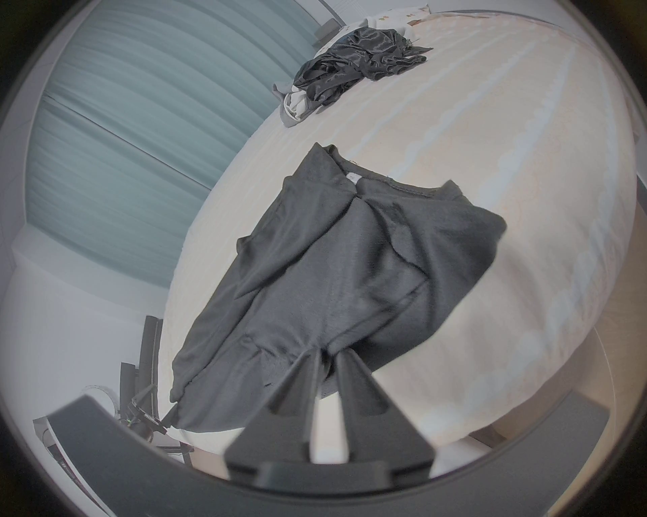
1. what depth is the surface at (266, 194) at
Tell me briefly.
It's roughly 0.302 m from the lens.
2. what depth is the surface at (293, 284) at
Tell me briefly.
It's roughly 0.148 m from the lens.
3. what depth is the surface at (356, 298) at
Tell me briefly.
It's roughly 0.102 m from the lens.
